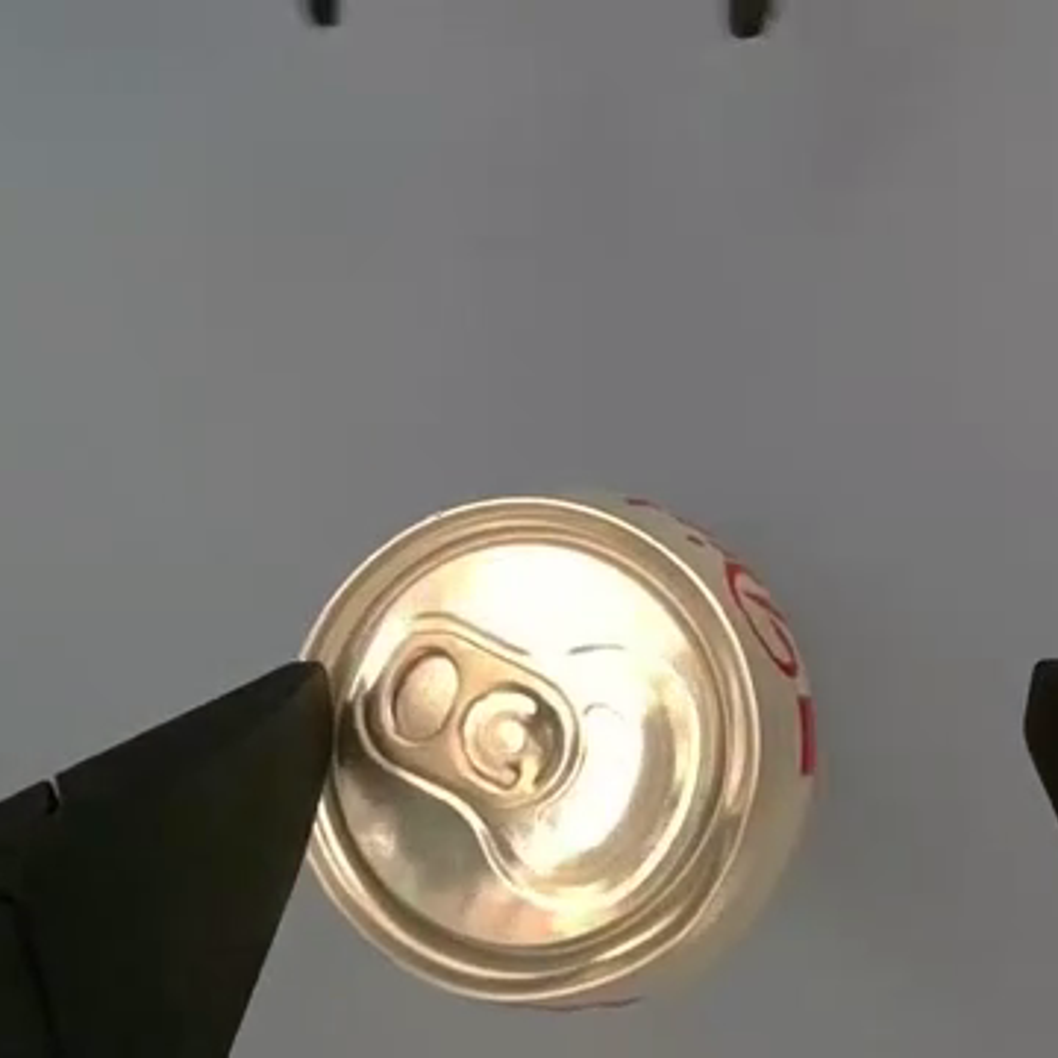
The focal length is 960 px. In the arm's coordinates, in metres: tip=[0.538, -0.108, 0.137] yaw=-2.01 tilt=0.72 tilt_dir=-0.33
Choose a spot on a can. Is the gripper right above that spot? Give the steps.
Can: at (565, 803)
Spot straight below the gripper: (677, 703)
Error right in the picture ≈ -0.014 m
Error up in the picture ≈ -0.011 m
Picture right, in the arm's axes = (cos(yaw), sin(yaw)) = (cos(-2.01), sin(-2.01)) = (-0.425, -0.905)
Picture up, in the arm's axes = (-sin(yaw), cos(yaw)) = (0.905, -0.425)
Move = error right × picture right + error up × picture up = -0.014 × (-0.425, -0.905) + (-0.011) × (0.905, -0.425) = (-0.004, 0.017) m
New position = tip + move = (0.538, -0.108) + (-0.004, 0.017) = (0.534, -0.091) m
Distance to move = √((-0.004)² + 0.017²) = 0.017 m
Lined up (within 0.02 m)? 0.017 < 0.02, so yes
